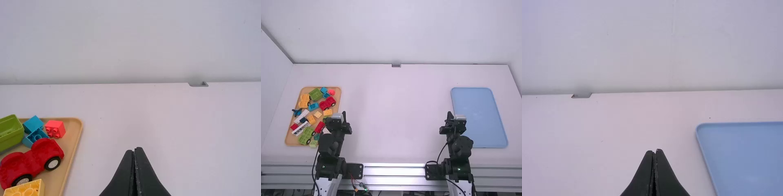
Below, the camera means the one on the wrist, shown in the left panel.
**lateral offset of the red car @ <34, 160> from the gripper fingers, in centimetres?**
Left 17.0 centimetres.

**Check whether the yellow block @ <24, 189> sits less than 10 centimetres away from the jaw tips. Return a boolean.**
False

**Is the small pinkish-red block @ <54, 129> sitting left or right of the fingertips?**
Left.

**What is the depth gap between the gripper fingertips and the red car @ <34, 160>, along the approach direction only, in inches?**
Roughly 5.0 inches.

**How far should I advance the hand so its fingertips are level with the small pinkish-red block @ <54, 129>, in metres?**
Roughly 0.199 metres.

